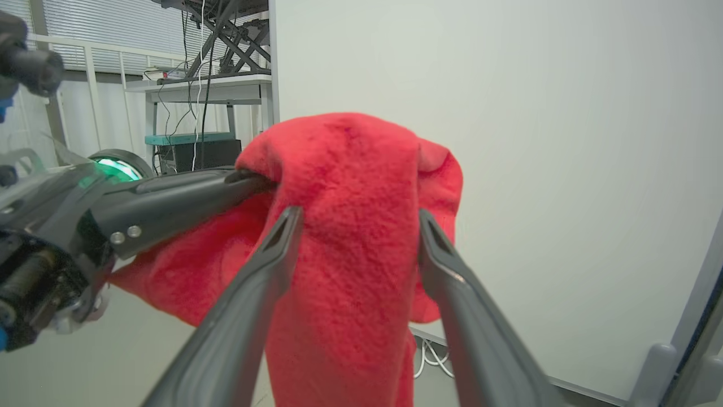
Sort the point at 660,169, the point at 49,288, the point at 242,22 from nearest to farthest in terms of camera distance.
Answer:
1. the point at 49,288
2. the point at 660,169
3. the point at 242,22

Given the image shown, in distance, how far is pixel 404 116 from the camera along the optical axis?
0.65 metres

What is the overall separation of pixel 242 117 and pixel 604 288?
2301 millimetres

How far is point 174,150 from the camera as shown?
1.53 meters

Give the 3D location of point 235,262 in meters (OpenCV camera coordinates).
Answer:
(-0.059, 0.029, 0.133)

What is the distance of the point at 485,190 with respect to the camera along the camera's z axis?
0.60 meters

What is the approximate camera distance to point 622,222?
496 mm

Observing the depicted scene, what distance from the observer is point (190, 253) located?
5.15 inches

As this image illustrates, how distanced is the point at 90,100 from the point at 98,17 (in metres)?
0.52

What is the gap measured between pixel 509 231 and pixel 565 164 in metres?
0.17

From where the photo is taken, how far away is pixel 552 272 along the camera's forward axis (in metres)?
0.57

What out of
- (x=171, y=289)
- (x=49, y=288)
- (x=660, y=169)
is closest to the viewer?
(x=49, y=288)

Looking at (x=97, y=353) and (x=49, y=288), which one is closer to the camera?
(x=49, y=288)

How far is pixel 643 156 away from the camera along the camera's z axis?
458 millimetres

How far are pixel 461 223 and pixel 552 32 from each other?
1.334ft

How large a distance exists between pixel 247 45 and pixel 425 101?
1133mm

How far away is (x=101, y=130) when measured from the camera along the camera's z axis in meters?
1.80

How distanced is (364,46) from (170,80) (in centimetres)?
100.6

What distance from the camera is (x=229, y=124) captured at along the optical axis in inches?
80.81

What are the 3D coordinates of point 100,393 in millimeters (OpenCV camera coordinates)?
(-621, 462, 624)

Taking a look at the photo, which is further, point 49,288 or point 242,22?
point 242,22

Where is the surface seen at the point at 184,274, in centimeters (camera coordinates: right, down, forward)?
(-8.4, 3.5, 13.3)

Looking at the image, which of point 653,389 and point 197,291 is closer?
point 197,291
